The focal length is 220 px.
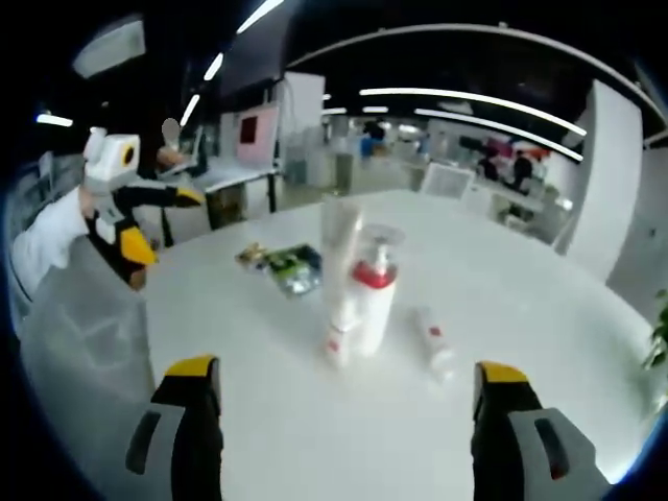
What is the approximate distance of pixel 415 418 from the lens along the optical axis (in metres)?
0.196

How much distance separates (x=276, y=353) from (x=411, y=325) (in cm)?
20.3

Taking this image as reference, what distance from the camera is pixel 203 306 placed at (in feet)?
1.044

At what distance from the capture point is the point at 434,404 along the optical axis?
0.209 meters

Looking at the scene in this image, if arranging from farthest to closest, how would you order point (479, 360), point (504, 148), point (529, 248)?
point (504, 148)
point (529, 248)
point (479, 360)

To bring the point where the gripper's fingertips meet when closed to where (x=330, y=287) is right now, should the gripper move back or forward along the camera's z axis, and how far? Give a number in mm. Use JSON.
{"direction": "forward", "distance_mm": 132}

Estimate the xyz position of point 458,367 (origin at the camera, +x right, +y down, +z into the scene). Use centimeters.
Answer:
(15.3, 14.7, 25.2)

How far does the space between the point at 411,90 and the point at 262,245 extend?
3.921 meters

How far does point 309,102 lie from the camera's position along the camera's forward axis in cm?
325.7

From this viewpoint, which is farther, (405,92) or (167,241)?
(405,92)

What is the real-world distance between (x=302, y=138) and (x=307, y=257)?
3.614 meters

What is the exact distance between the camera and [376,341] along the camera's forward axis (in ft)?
0.861

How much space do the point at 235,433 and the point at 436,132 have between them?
3966 millimetres

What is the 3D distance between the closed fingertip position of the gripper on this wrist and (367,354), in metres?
0.157

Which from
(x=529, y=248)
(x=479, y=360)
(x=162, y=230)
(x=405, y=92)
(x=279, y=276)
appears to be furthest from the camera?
(x=405, y=92)

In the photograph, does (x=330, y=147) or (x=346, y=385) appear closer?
(x=346, y=385)

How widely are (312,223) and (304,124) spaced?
3.716m

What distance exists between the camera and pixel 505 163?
99.83 inches

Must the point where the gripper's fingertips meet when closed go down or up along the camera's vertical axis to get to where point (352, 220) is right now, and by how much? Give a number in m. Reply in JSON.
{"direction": "up", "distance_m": 0.093}

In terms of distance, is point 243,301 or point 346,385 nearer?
point 346,385

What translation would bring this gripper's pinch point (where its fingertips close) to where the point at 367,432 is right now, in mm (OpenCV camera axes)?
(10, 126, 55)

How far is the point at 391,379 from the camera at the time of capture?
243mm

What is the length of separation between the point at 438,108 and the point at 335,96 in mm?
1972

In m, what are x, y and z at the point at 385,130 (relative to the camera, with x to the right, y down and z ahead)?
(0.662, -2.240, 3.322)

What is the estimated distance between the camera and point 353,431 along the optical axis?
18.3cm

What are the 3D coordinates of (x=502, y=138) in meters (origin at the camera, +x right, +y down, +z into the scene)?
(2.403, -1.899, 2.417)

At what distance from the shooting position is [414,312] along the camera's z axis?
336 mm
